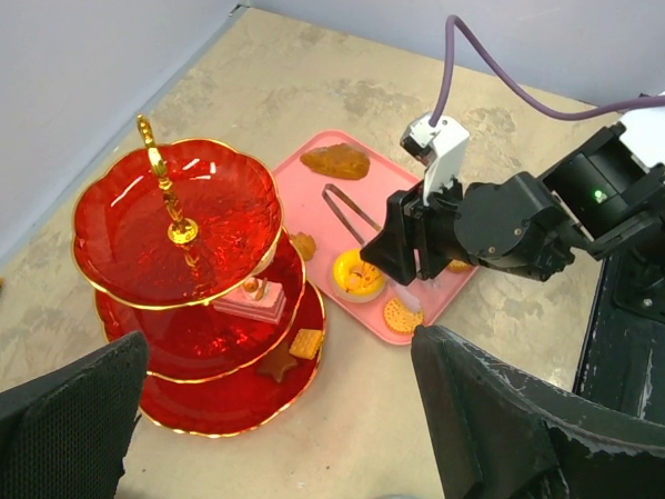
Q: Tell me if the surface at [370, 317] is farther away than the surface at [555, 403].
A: yes
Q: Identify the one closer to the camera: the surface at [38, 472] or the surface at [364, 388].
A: the surface at [38, 472]
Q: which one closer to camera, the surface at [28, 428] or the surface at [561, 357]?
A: the surface at [28, 428]
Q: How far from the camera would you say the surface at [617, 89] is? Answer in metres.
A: 0.773 m
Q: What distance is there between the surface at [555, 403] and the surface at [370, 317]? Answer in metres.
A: 0.491 m
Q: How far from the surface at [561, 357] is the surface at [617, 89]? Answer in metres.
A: 0.474 m
